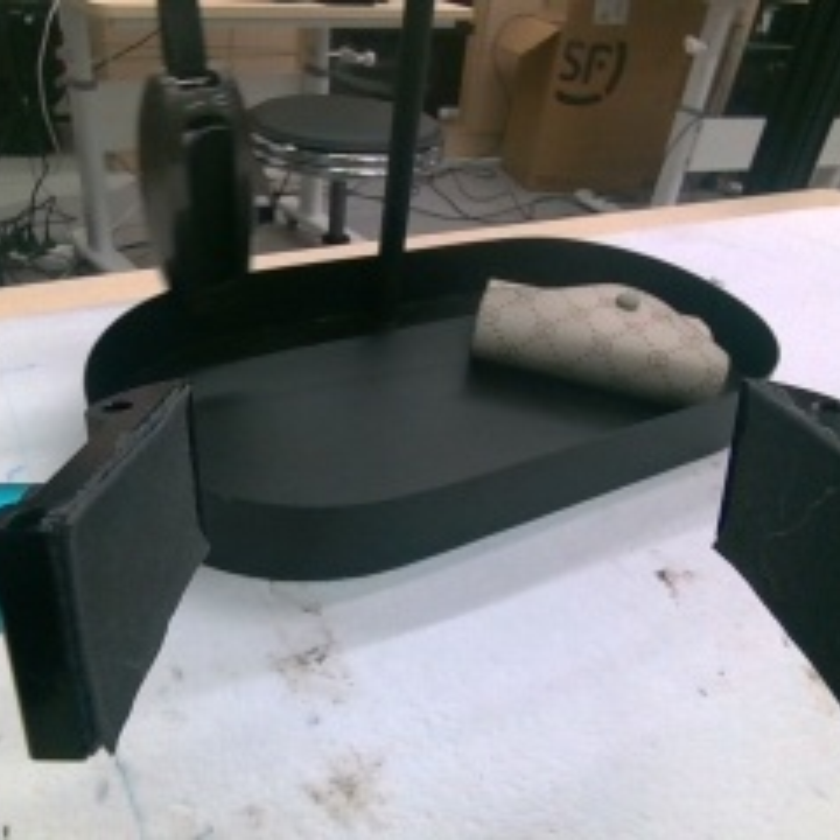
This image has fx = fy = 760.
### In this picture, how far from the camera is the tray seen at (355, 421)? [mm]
302 mm or so.

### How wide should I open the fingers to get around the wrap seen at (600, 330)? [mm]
44 mm

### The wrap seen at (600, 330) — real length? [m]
0.107 m end to end.

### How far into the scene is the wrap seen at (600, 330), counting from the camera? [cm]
The wrap seen at (600, 330) sits about 32.0 cm away.

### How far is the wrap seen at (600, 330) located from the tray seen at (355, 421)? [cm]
About 11.1 cm.

